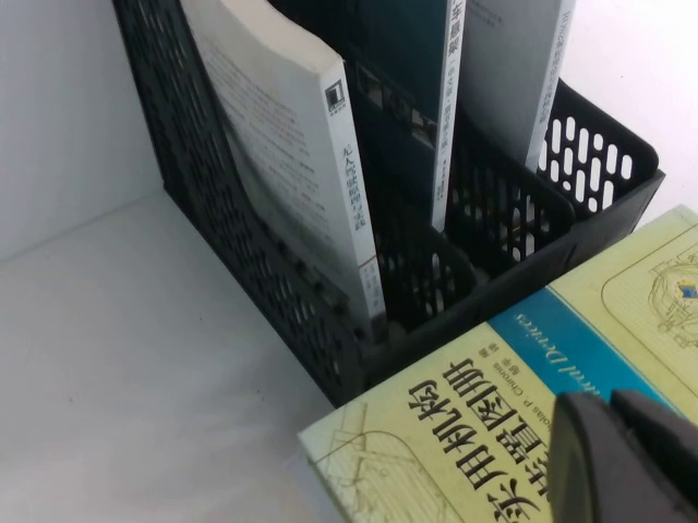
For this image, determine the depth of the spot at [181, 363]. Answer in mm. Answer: Approx. 467 millimetres.
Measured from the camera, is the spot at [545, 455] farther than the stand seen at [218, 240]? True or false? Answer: False.
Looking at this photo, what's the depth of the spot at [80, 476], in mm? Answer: Approx. 414 millimetres.
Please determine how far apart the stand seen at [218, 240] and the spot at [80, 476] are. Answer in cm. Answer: Approx. 18.7 centimetres.
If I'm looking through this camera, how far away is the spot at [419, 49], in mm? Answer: Approx. 334 millimetres.
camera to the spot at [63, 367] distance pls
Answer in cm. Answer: Approx. 46.1 centimetres.
